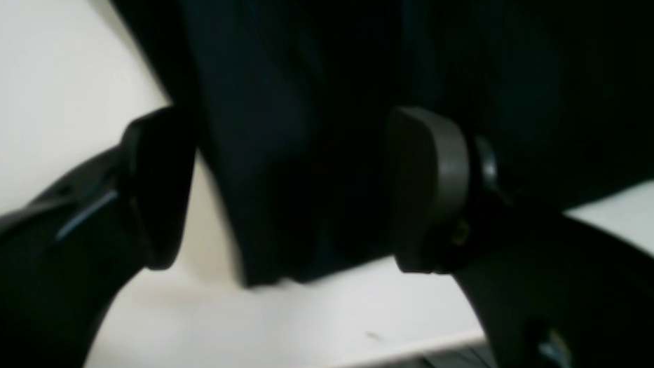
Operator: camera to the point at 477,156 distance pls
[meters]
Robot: Somewhere near 0.081m.
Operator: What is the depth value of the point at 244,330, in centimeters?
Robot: About 20.5cm from the camera.
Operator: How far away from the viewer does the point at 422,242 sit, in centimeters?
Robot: It's 8.7cm away.
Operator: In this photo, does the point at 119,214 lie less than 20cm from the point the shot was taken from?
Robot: Yep
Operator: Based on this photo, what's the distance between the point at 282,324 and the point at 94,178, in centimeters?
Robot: About 15.0cm apart.
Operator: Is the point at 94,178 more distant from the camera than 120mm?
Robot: Nope
